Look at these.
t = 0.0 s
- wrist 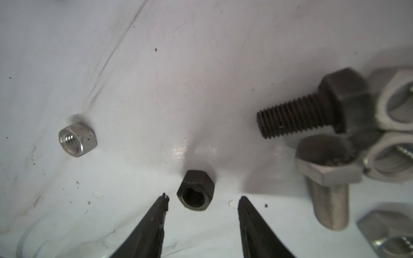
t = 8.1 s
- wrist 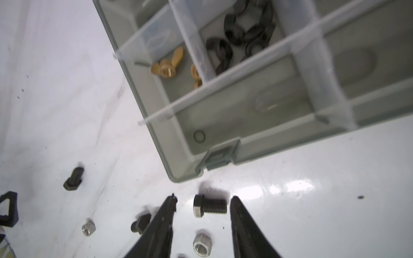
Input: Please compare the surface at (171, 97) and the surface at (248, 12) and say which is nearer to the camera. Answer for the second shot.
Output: The surface at (248, 12)
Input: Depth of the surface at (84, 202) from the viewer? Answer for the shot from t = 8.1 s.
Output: 30.2 centimetres
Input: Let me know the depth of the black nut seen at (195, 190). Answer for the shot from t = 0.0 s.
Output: 9.8 centimetres
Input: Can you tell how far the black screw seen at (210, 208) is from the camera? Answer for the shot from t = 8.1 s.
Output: 17.6 centimetres
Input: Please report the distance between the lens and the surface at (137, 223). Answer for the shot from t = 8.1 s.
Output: 22.3 centimetres
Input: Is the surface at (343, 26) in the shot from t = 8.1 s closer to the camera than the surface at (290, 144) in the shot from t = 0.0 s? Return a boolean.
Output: False
